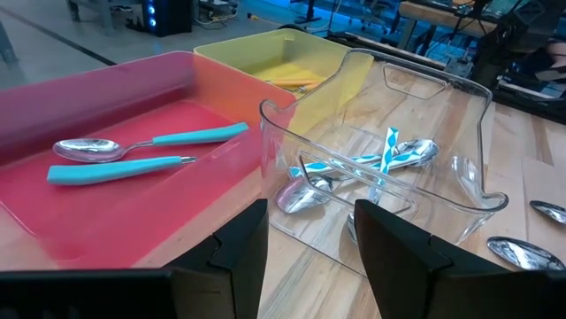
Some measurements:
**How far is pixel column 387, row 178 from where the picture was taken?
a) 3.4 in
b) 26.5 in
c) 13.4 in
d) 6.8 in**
d)

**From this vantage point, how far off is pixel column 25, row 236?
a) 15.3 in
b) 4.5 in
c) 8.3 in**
c)

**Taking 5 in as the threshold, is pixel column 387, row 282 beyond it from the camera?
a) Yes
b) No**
b)

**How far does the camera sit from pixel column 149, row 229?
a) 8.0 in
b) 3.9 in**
a)

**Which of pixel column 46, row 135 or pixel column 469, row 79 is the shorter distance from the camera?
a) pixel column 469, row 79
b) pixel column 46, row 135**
b)

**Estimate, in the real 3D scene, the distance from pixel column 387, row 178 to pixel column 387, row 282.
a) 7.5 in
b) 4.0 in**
b)

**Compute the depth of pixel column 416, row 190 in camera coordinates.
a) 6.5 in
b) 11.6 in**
a)

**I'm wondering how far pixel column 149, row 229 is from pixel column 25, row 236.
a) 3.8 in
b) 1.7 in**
a)

